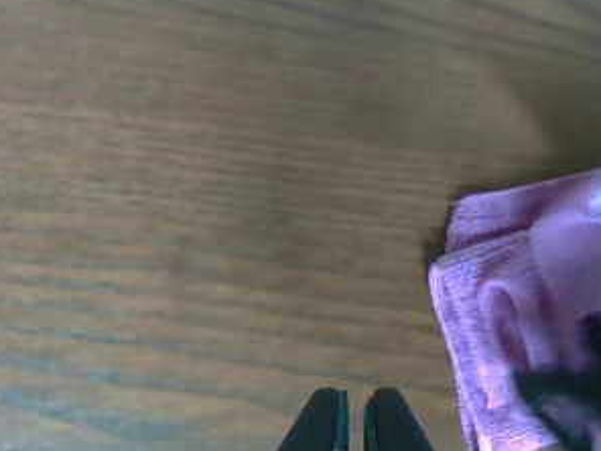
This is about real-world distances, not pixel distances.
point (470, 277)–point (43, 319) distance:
18.3 cm
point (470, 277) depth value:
29.6 cm
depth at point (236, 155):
31.0 cm
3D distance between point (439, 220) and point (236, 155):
10.3 cm
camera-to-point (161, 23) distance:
31.6 cm
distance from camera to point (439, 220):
32.1 cm
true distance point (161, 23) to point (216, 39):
2.7 cm
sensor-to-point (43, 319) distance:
28.1 cm
